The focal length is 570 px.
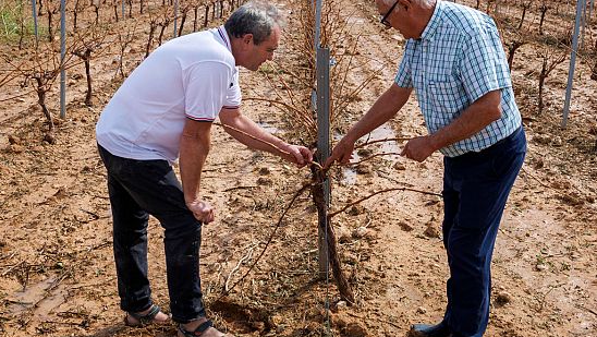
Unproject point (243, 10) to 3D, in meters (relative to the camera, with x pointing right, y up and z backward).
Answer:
(-0.22, 0.63, -2.25)

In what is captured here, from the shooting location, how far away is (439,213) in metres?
4.18

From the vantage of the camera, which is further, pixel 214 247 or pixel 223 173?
pixel 223 173

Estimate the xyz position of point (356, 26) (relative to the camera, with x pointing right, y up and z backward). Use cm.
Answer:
(154, 373, -1471)

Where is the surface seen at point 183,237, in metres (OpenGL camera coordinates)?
(-0.48, -0.28, -2.41)

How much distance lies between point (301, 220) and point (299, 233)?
240 millimetres

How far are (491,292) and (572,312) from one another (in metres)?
0.41

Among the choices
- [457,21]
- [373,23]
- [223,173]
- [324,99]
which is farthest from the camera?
[373,23]

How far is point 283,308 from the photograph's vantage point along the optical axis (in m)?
2.96

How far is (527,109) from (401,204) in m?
3.39

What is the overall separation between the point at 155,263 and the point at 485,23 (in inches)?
92.2

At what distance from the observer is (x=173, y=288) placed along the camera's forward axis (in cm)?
250

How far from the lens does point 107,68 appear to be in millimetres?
8965

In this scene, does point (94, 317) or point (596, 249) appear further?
point (596, 249)

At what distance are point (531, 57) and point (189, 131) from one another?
9432mm

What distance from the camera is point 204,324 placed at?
2570mm

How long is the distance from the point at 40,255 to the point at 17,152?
6.94ft

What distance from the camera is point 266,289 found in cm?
313

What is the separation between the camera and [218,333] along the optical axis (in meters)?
2.60

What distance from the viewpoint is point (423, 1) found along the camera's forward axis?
2116mm

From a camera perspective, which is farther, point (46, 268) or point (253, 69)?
point (46, 268)

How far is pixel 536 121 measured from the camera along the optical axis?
6413 millimetres

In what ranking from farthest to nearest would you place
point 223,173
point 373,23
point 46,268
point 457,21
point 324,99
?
point 373,23 > point 223,173 > point 46,268 > point 324,99 > point 457,21
